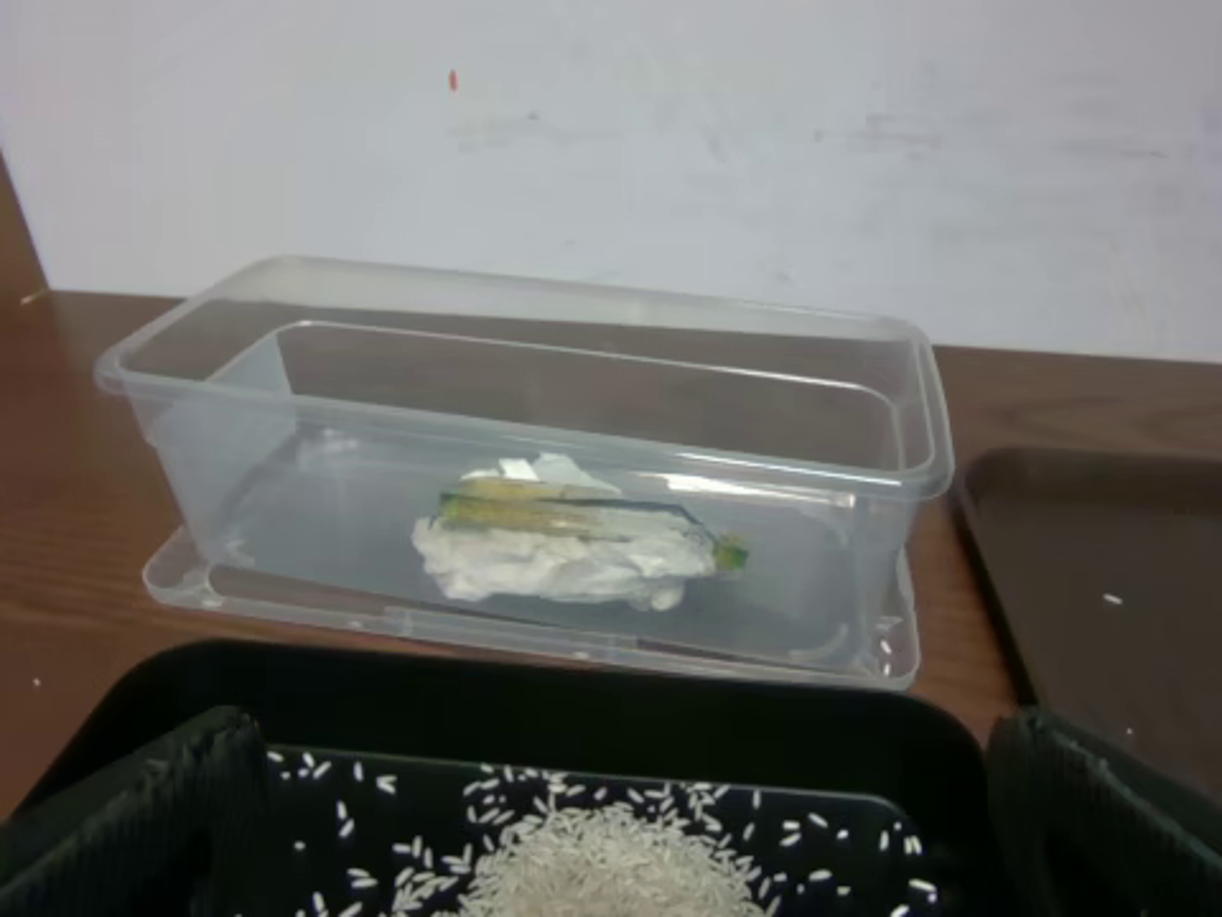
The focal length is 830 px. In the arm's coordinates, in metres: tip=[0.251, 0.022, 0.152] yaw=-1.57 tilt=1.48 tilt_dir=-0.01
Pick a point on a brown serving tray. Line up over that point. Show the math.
Brown serving tray: at (1213, 673)
Spot straight below the gripper: below the image
Error right in the image ≈ 0.238 m
Error up in the image ≈ 0.169 m
Image right, in the arm's axes = (cos(yaw), sin(yaw)) = (cos(-1.57), sin(-1.57)) = (0.001, -1.000)
Image up, in the arm's axes = (-sin(yaw), cos(yaw)) = (1.000, 0.001)
Move = error right × image right + error up × image up = 0.238 × (0.001, -1.000) + 0.169 × (1.000, 0.001) = (0.169, -0.238) m
Target = tip + move = (0.251, 0.022) + (0.169, -0.238) = (0.420, -0.216) m
Distance to move = √(0.169² + (-0.238)²) = 0.292 m
Lined up to begin with (within 0.02 m)? 0.292 ≥ 0.02, so no
